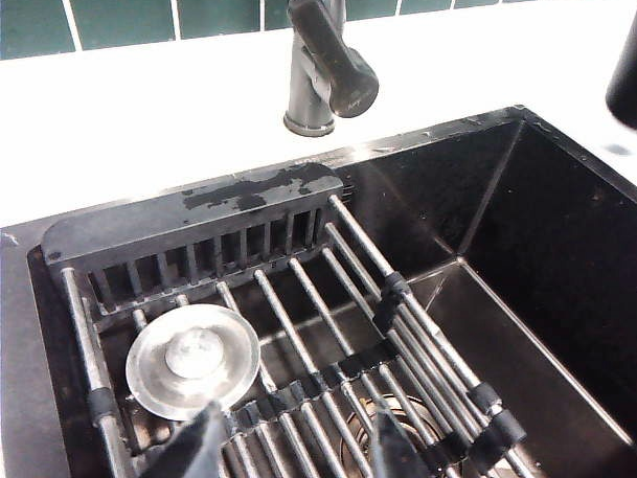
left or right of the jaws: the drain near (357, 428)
I'm going with right.
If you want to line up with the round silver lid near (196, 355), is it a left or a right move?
I'd say left.
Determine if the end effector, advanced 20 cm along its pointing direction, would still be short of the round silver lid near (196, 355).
No
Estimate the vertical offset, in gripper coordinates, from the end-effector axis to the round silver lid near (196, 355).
It's 147 mm down in the gripper's frame.
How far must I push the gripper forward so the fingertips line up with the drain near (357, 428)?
Still 157 mm.
